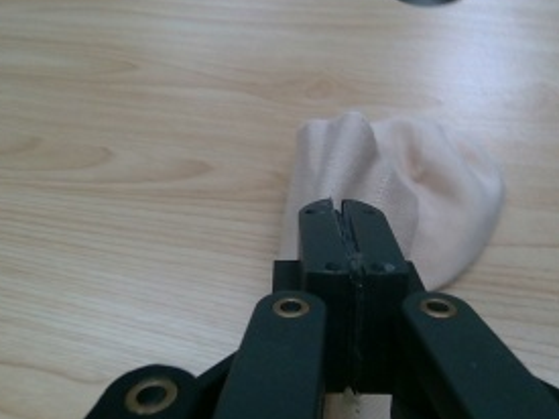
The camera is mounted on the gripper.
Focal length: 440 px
(1) How far is point [78, 281] from where the picture was taken? Give it in mm. Tell me briefly.
Solution: Approximately 173 millimetres.
(2) Please compute the straight-line distance between point [389, 354] and point [94, 159]. Give it in mm. Tell me briefly.
Solution: Roughly 179 millimetres in a straight line.
(3) Can you tell how far point [281, 202] is from the camera? Give it in mm. Tell me briefly.
Solution: 183 millimetres, roughly.
(4) If I drew a straight line from point [480, 304] to point [78, 281], how long would it be? Give it in mm. Tell me briefly.
Solution: Best guess: 148 millimetres.
(5) How far is point [480, 304] from me, looking through this camera? Give it in mm. Tell me briefly.
Solution: Maybe 147 millimetres.
(6) Hey, which is nearer the camera, point [553, 112] or point [389, 354]? Tell me briefly.
Solution: Point [389, 354].
(7) Find the depth of point [80, 236]. Give it in mm. Tell me briefly.
Solution: That's 186 millimetres.
(8) From the camera, how far is point [94, 159]? Give it in mm. Tell me briefly.
Solution: It's about 210 millimetres away.
